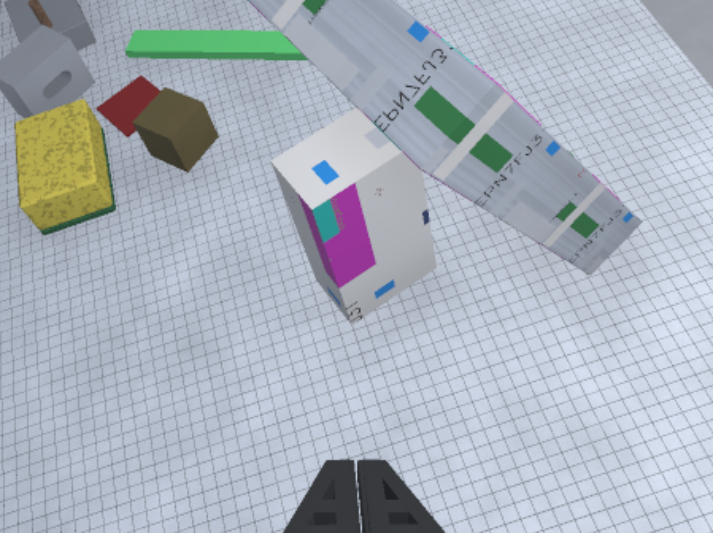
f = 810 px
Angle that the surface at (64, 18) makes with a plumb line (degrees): 90
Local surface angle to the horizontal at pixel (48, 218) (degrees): 89
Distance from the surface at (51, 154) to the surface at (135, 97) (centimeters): 9.9
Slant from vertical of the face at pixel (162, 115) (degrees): 90
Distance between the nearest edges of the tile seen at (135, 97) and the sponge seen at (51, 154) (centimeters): 0.9
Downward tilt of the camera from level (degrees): 57
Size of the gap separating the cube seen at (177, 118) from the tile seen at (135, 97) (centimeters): 2.2
